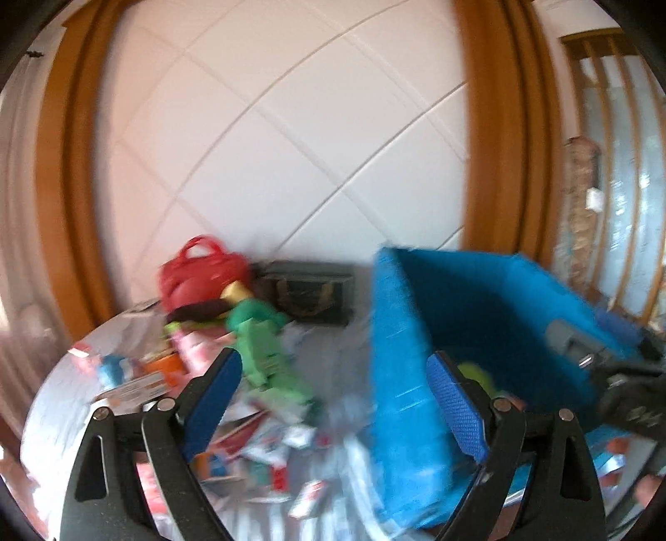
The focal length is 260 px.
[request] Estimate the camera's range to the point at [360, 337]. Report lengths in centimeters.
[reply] 72.9
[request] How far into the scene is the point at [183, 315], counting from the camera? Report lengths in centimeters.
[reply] 51.9
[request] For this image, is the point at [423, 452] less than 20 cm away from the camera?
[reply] yes
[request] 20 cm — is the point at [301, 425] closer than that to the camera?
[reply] no
